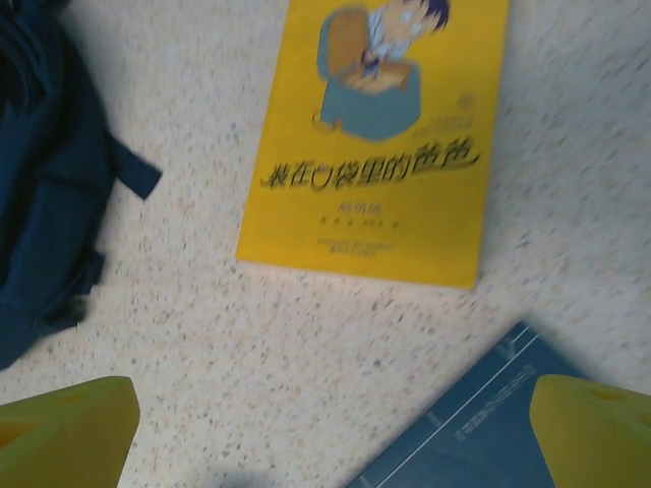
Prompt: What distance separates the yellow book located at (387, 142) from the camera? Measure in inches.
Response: about 9.0 in

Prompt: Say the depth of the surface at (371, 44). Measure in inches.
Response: about 9.7 in

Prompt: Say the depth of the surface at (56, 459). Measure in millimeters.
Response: about 69 mm

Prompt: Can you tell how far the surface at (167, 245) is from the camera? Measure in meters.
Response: about 0.286 m

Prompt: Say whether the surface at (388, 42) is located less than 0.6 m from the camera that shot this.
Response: yes

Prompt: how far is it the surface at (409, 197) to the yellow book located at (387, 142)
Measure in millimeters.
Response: about 37 mm

